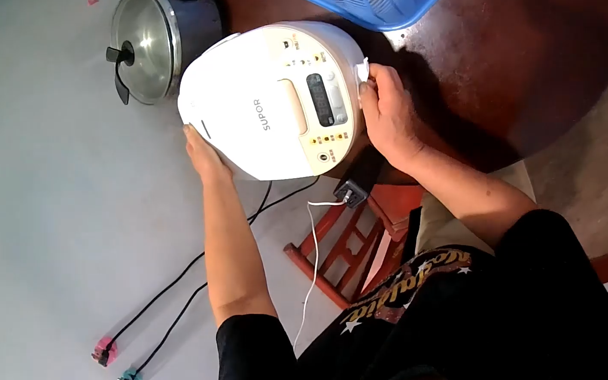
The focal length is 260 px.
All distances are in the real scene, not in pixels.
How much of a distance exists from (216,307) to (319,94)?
31.7 cm

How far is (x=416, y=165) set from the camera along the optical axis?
0.996 ft

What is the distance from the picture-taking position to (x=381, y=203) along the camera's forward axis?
3.233 ft

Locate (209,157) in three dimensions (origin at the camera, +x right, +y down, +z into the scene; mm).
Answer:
(-158, -56, 419)

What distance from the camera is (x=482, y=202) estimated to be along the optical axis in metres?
0.27

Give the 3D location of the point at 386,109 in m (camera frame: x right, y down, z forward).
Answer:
(0.095, -0.096, 0.289)

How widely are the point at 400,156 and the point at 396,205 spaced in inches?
28.40

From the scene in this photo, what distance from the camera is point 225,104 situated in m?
0.36

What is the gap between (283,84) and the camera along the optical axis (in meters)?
0.31

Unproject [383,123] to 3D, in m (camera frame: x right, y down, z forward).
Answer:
(0.092, -0.079, 0.293)

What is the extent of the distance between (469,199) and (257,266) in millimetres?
311

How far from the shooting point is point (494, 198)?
0.850 feet

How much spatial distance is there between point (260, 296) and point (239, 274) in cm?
4.7

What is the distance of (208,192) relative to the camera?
1.317 ft

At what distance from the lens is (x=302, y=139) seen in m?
0.35

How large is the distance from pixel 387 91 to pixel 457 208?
0.17 meters

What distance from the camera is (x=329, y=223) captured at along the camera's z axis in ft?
2.57

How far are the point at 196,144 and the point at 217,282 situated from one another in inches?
9.02
